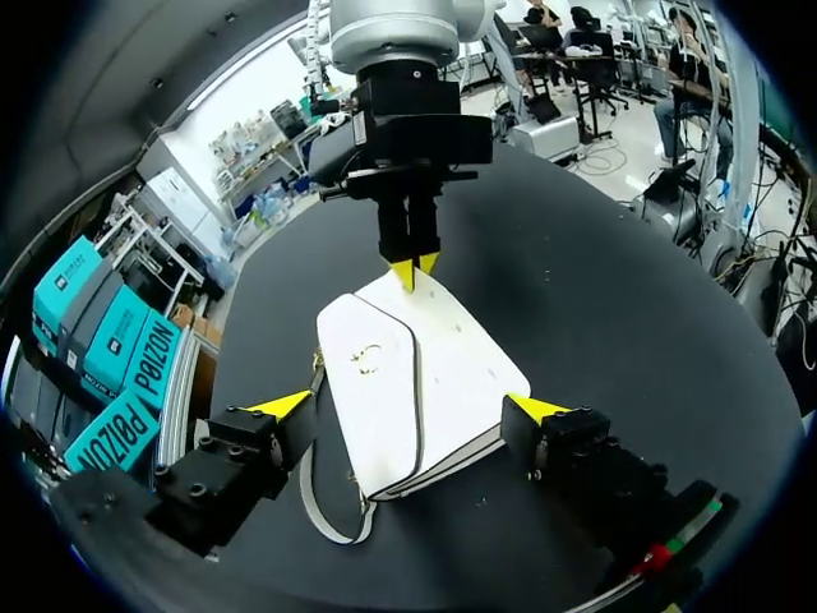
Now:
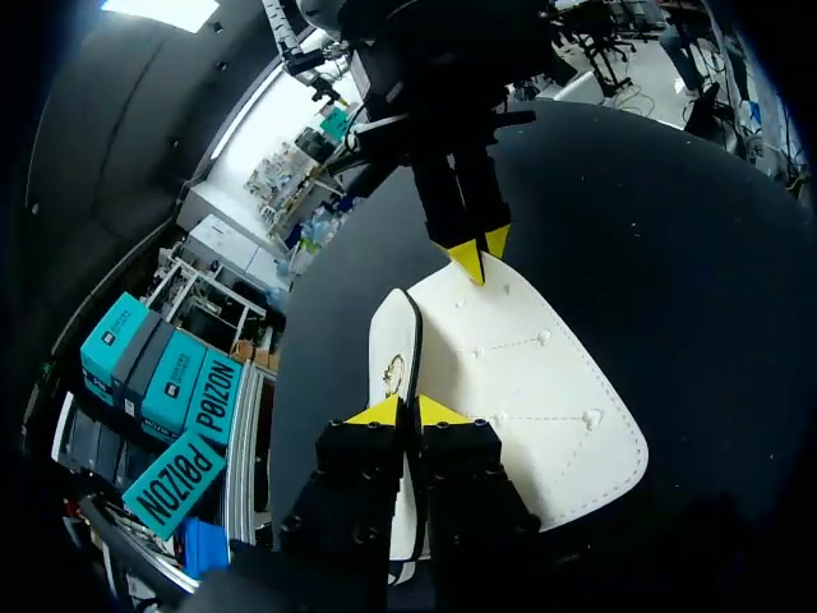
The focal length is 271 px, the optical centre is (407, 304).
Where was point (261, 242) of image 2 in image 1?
[212, 205]
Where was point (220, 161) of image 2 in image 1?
[194, 114]
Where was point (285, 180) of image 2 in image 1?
[250, 148]
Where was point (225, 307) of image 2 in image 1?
[165, 266]
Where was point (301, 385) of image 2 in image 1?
[246, 356]
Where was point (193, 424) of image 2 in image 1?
[131, 384]
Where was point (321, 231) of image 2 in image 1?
[272, 207]
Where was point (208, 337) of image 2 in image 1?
[144, 296]
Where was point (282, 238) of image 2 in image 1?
[233, 206]
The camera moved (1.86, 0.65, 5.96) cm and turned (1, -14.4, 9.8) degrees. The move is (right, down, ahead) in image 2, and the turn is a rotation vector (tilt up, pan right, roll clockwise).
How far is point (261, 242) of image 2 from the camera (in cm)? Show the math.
Same point in image 1: (212, 205)
Lens distortion: too large to triangulate
Depth ≈ 400.6 cm
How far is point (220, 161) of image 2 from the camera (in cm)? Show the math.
Same point in image 1: (194, 114)
Lens distortion: too large to triangulate
Depth ≈ 345.9 cm
